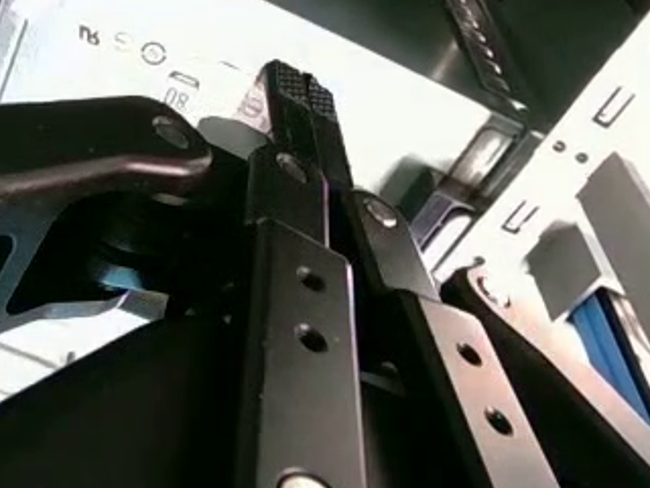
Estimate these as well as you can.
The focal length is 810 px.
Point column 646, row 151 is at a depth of 405 millimeters.
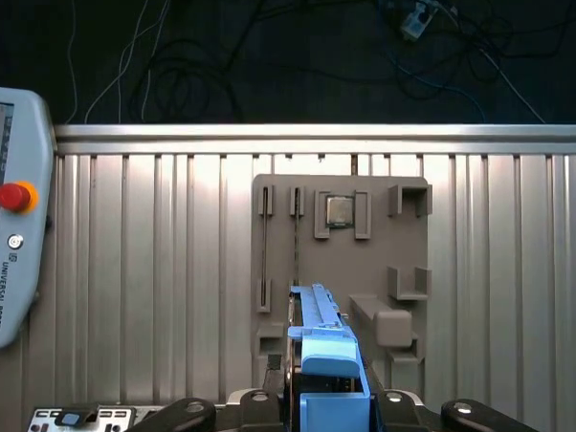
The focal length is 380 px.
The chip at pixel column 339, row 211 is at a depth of 439 millimeters.
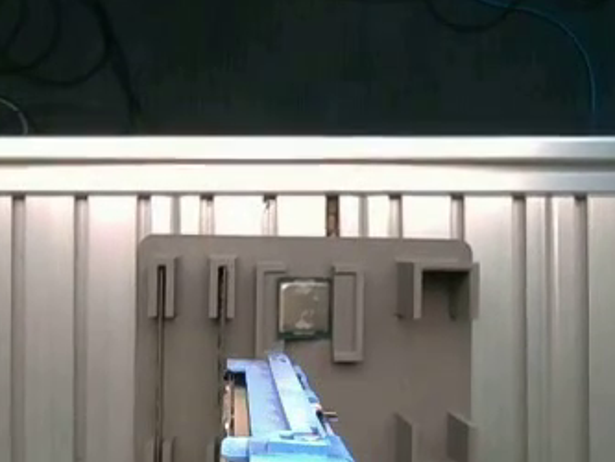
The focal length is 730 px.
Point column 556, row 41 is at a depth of 1344 millimeters.
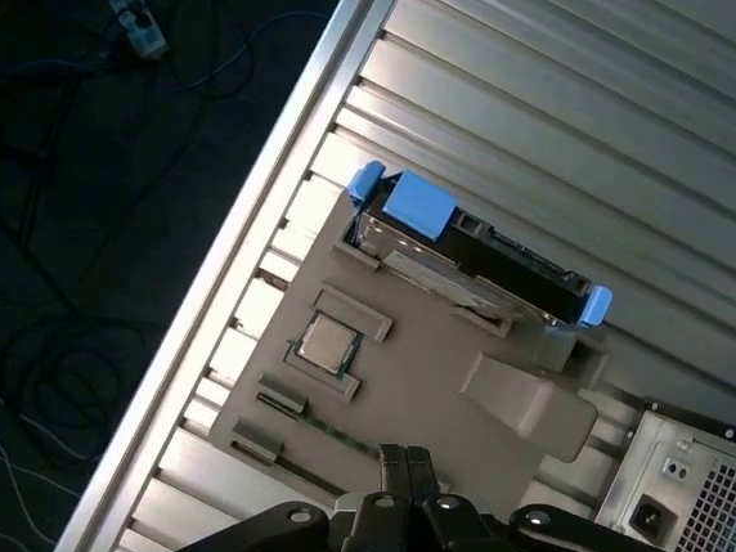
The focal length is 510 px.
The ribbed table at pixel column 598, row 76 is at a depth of 378 millimeters.
